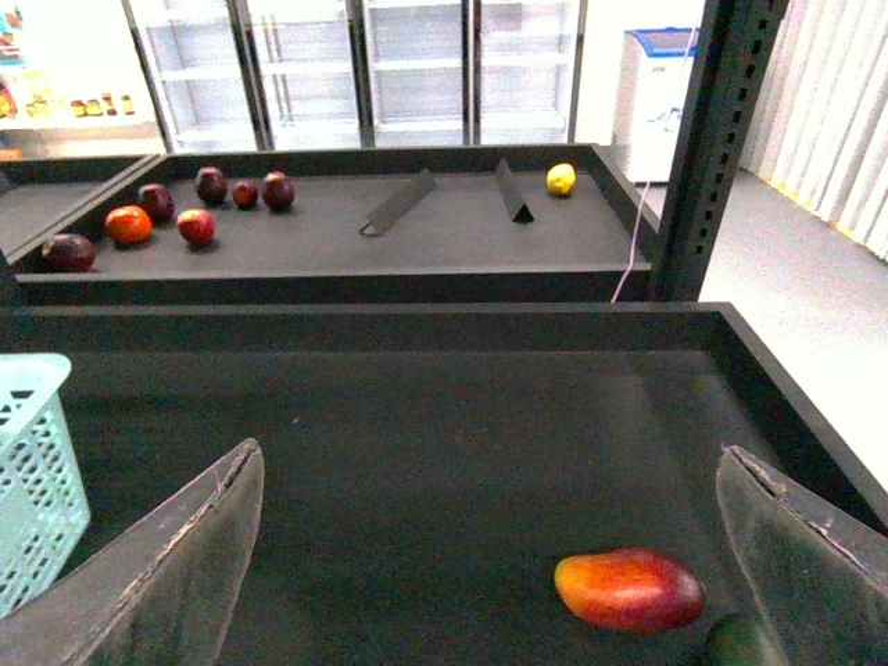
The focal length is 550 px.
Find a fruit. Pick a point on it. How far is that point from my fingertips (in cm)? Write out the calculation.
Where the fingertips would meet: pixel (487, 463), depth ~ 10.0 cm
Fruit: pixel (627, 587), depth ~ 46.2 cm
Ahead = object depth - fingertip depth = 46.2 - 10.0 = 36.2 cm
Right of the fingertips ~ 14.7 cm
Down from the fingertips ~ 18.6 cm
Total distance = sqrt(ahead**2 + right**2 + down**2) = sqrt(36.2**2 + 14.7**2 + 18.6**2) = 43.3 cm
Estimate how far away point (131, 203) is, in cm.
132.9
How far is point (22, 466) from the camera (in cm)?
47.6
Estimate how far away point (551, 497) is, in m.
0.604
